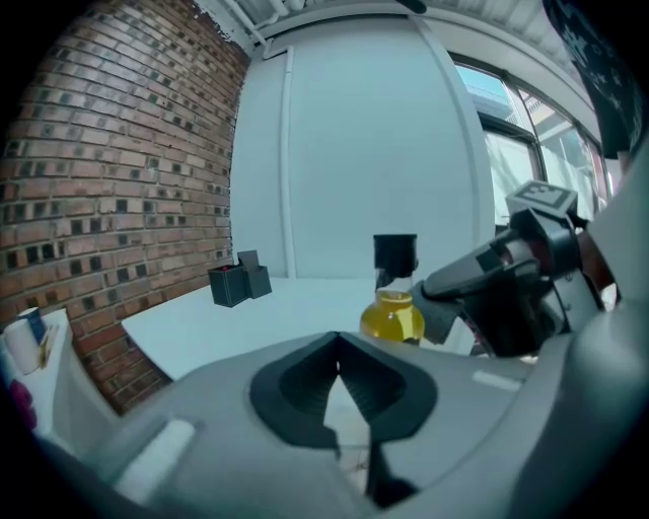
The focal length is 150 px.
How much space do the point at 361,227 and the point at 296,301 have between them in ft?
1.28

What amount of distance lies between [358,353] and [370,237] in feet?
1.91

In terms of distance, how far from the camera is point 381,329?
10.3cm

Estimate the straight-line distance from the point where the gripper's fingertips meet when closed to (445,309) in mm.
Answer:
93

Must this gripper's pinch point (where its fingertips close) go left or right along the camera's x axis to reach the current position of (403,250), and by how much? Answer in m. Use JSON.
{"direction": "right", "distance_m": 0.041}

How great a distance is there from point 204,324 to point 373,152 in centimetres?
83.1

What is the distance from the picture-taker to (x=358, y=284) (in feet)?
1.96

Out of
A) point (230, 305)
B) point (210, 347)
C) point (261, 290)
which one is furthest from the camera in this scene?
point (261, 290)

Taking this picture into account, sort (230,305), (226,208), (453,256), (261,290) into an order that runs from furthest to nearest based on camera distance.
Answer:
(226,208) > (453,256) > (261,290) > (230,305)

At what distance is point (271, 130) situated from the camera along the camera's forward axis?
0.63 meters

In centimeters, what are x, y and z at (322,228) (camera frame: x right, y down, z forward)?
(-3.1, -12.6, 66.2)

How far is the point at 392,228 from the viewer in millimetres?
597

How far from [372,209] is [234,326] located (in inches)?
24.24

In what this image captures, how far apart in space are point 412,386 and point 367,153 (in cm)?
72.8

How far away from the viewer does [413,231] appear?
579mm

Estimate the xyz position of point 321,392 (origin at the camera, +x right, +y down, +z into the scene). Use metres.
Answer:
(-0.005, 0.091, 0.082)

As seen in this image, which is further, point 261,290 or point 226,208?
point 226,208

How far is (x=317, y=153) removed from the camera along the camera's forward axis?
24.08 inches

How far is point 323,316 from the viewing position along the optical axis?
370mm

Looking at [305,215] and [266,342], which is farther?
[305,215]

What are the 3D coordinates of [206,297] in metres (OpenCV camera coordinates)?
(-0.447, 0.146, 0.455)

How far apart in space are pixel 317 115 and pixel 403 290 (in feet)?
2.82

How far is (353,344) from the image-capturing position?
0.279 ft

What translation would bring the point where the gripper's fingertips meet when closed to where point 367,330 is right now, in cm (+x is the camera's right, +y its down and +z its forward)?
(2.1, 0.4, 0.1)

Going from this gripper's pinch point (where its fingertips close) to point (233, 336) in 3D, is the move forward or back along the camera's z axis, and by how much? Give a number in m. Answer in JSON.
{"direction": "forward", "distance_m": 0.168}

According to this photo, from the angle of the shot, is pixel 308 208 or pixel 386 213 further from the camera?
pixel 308 208

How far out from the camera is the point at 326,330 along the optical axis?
0.31m
